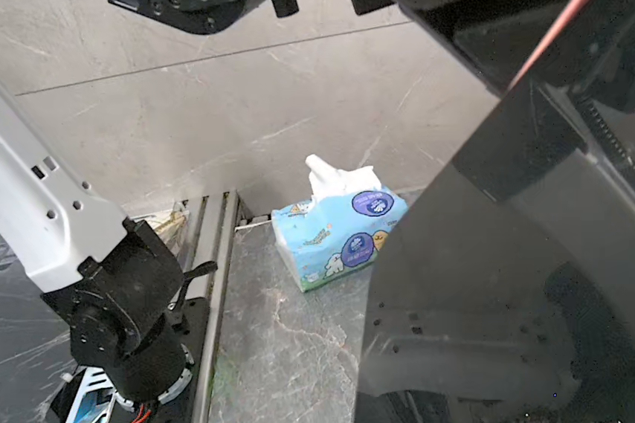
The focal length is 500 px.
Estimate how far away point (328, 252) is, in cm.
51.6
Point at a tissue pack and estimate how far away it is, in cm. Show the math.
Pixel: (333, 230)
Endpoints: (281, 255), (404, 202)
Size in the image = sqrt((404 - 281)**2 + (255 - 202)**2) = 134 px
Physical size ~ 14.0 cm
Distance = focal length * physical size / size in the image = 500 * 14.0 / 134 = 52.2 cm
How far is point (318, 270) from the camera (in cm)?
52.5
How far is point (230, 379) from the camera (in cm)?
46.0
